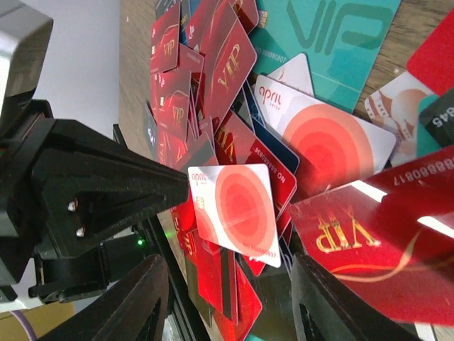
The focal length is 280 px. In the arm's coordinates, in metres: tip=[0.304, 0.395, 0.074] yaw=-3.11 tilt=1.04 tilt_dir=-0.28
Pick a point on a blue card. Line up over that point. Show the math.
Blue card: at (291, 160)
Spot straight below the gripper: (326, 240)
Offset right in the picture: about -0.027 m
Offset up in the picture: about 0.032 m
Picture right, in the arm's axes = (cos(yaw), sin(yaw)) = (cos(-3.11), sin(-3.11)) = (-1.000, -0.032)
Picture up, in the arm's axes = (-sin(yaw), cos(yaw)) = (0.032, -1.000)
Move = offset right * picture right + offset up * picture up = -0.027 * (-1.000, -0.032) + 0.032 * (0.032, -1.000) = (0.028, -0.031) m
Target = tip + move = (0.304, 0.395) + (0.028, -0.031) = (0.332, 0.364) m
Length of the move = sqrt(0.028^2 + (-0.031)^2) = 0.042 m
Lined up to begin with (within 0.02 m)? 0.042 >= 0.02, so no
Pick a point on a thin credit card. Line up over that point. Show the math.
Thin credit card: at (166, 28)
Spot straight below the gripper: (326, 240)
Offset right in the picture: about -0.195 m
Offset up in the picture: about 0.139 m
Picture right, in the arm's axes = (cos(yaw), sin(yaw)) = (cos(-3.11), sin(-3.11)) = (-1.000, -0.032)
Picture up, in the arm's axes = (-sin(yaw), cos(yaw)) = (0.032, -1.000)
Move = offset right * picture right + offset up * picture up = -0.195 * (-1.000, -0.032) + 0.139 * (0.032, -1.000) = (0.199, -0.133) m
Target = tip + move = (0.304, 0.395) + (0.199, -0.133) = (0.503, 0.262) m
Length of the move = sqrt(0.199^2 + (-0.133)^2) = 0.239 m
Lined up to begin with (within 0.02 m)? 0.239 >= 0.02, so no
